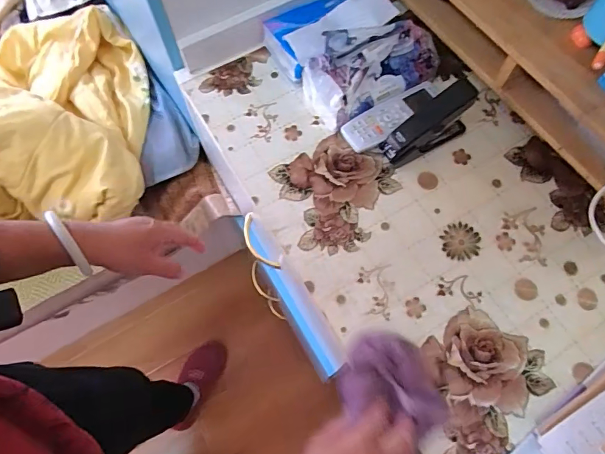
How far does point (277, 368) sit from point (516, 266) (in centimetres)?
78.0

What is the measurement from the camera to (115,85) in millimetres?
801

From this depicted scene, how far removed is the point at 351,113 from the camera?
1.885ft

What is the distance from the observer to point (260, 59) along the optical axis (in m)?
0.647

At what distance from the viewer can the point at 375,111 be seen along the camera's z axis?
0.583m

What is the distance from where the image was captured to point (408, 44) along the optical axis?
57.4 centimetres

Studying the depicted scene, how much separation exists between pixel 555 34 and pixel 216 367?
3.463ft

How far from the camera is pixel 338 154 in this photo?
589 millimetres

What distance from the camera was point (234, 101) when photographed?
0.615m

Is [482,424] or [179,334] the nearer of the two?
[482,424]

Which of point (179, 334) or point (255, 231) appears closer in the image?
point (255, 231)

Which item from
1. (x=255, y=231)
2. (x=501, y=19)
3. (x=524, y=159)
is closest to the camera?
(x=501, y=19)

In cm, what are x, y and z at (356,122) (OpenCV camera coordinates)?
(7.3, -14.0, 57.2)

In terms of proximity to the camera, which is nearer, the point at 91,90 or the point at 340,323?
the point at 340,323

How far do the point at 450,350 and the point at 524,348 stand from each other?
8.4 centimetres

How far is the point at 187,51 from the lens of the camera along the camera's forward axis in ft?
2.008

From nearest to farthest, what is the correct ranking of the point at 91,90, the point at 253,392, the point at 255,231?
the point at 255,231 → the point at 91,90 → the point at 253,392

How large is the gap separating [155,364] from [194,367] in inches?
4.33

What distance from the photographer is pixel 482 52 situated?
22.36 inches

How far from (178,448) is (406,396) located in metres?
0.866

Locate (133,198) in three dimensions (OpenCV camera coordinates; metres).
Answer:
(-0.290, -0.050, 0.734)

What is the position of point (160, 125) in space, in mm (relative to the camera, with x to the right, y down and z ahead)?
(-269, -194, 811)

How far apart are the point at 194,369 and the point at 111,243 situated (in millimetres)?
813
